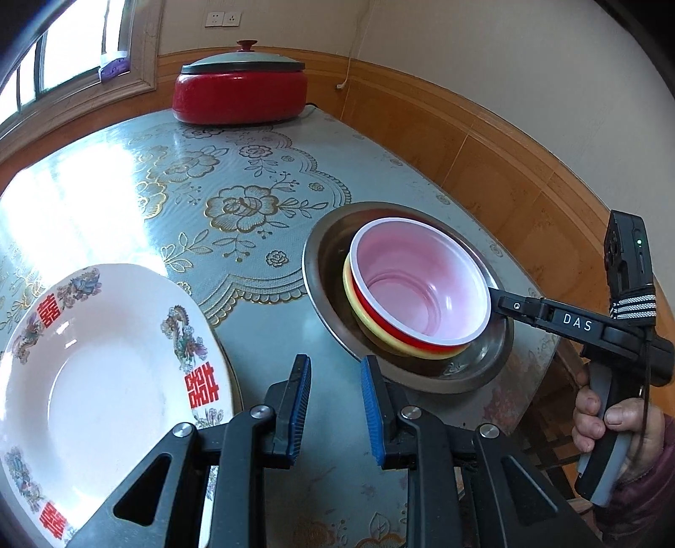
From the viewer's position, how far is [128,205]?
0.24m

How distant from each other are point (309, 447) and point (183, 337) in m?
0.10

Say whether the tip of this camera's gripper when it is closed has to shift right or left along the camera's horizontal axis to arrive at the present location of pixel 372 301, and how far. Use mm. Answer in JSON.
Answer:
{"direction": "right", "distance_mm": 21}

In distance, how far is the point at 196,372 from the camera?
116 mm

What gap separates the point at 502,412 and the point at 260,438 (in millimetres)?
227

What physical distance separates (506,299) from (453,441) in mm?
153

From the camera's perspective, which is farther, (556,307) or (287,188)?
(287,188)

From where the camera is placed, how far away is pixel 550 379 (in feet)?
2.53

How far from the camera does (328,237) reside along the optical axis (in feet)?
0.63

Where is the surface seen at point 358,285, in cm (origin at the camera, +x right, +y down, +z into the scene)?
(1.4, -0.6, 15.6)

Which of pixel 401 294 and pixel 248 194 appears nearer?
pixel 401 294

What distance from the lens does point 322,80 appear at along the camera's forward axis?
3.792 feet

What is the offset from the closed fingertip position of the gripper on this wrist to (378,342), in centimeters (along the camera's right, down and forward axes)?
(2.7, -0.4, 3.1)

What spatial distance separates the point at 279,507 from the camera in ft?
0.39

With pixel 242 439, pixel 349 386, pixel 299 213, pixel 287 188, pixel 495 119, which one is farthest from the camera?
pixel 495 119

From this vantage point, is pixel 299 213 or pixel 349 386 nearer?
pixel 349 386

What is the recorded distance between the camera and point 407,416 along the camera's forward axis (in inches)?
2.97

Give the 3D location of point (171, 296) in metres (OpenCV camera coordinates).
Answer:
(-0.098, 0.001, 0.133)

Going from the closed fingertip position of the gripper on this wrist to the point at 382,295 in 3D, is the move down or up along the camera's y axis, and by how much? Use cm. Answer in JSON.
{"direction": "up", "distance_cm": 3.4}

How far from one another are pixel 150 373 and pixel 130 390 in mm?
26

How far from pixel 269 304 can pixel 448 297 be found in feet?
0.50

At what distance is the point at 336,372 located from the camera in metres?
0.19

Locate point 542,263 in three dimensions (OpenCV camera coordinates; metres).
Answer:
(0.829, -0.126, 0.796)

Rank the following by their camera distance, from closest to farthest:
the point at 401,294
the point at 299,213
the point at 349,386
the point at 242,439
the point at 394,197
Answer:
1. the point at 242,439
2. the point at 349,386
3. the point at 401,294
4. the point at 299,213
5. the point at 394,197

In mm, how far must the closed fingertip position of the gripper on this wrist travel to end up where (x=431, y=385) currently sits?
59

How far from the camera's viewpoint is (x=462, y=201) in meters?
1.02

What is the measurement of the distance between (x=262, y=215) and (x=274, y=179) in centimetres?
8.5
